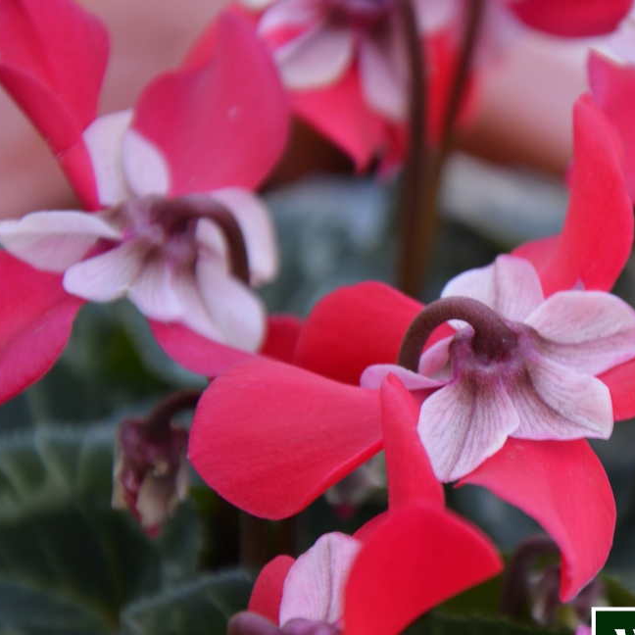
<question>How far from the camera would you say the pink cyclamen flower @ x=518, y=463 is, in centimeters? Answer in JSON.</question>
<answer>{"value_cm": 11.1}</answer>
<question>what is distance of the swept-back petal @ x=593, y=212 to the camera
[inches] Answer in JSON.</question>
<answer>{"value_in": 4.5}</answer>
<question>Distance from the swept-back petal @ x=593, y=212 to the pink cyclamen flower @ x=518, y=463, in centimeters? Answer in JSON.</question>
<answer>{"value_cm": 2.0}</answer>
